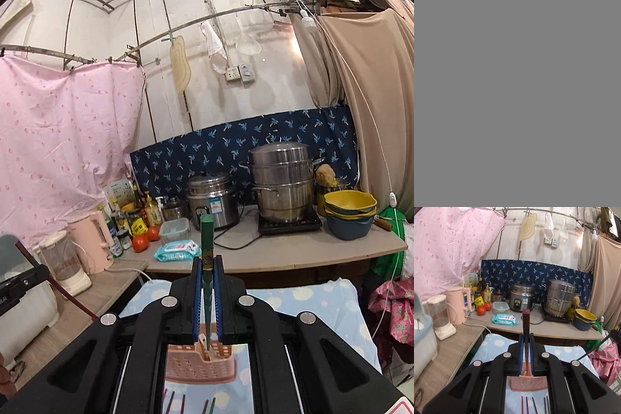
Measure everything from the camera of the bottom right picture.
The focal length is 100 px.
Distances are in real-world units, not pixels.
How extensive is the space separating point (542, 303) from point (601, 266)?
93.0 centimetres

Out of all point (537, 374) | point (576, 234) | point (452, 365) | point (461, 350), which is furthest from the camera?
point (576, 234)

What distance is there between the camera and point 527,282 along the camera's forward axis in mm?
1131

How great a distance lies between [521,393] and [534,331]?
467 mm

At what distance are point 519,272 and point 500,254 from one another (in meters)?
0.378

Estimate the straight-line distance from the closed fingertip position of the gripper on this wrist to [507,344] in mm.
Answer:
475

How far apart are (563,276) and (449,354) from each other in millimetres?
1278

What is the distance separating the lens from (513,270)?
109.6 cm

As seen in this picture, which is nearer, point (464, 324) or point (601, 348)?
point (464, 324)

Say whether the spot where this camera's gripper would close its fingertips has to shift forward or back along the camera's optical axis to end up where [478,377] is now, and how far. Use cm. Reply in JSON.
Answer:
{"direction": "back", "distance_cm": 7.8}

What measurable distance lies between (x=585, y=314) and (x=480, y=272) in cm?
135.1

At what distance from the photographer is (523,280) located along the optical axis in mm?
1126

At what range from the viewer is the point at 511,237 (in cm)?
102.2

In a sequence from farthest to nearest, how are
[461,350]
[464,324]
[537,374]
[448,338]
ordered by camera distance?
[464,324]
[448,338]
[461,350]
[537,374]

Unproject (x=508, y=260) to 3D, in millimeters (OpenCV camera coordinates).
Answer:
(-120, -586, 1055)

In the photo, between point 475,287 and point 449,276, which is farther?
point 475,287

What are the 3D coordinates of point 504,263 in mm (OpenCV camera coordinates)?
(-166, -566, 1070)

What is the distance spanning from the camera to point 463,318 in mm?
629

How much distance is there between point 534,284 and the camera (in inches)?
44.27

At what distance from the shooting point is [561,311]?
32.44 inches

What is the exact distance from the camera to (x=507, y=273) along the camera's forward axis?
1.121 m

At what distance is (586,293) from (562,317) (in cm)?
51.0

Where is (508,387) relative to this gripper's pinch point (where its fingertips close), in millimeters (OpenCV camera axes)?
(-58, 285, 184)

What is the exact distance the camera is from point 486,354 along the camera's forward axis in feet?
1.528

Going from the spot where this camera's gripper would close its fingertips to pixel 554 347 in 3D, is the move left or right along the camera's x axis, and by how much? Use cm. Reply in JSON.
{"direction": "right", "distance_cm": 22.9}

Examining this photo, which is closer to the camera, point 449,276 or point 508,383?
point 508,383

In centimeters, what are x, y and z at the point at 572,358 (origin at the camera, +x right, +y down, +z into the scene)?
(33.7, 30.2, 48.6)
